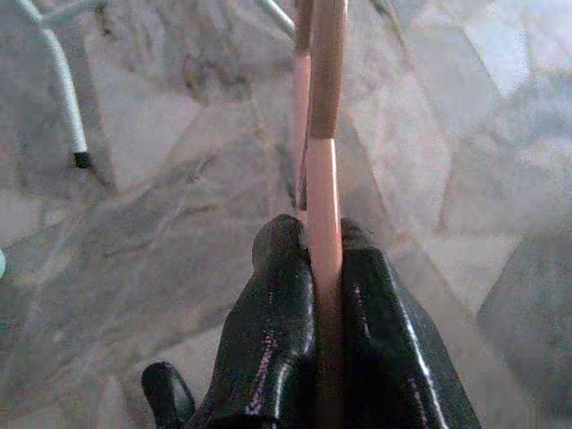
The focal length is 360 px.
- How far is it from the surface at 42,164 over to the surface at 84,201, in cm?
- 12.3cm
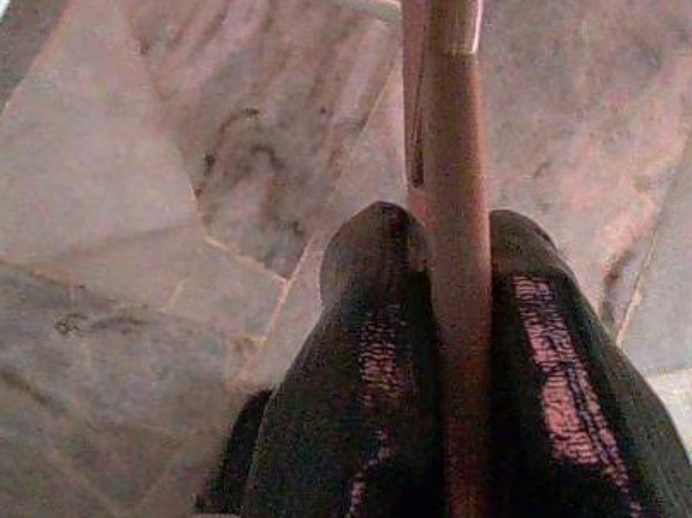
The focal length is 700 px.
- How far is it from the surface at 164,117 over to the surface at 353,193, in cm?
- 19.6cm
